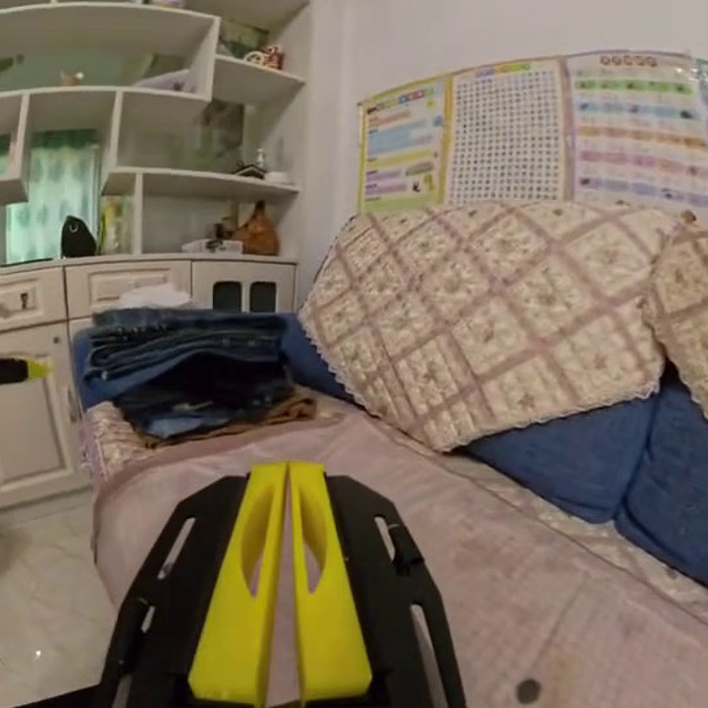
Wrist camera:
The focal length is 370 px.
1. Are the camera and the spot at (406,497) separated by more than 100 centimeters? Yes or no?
No.
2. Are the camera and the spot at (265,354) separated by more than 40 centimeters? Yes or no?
Yes.
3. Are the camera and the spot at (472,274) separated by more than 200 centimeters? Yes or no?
No.
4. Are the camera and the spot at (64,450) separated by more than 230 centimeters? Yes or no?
No.
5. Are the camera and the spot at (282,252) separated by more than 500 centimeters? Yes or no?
No.
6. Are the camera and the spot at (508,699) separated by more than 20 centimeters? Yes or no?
Yes.
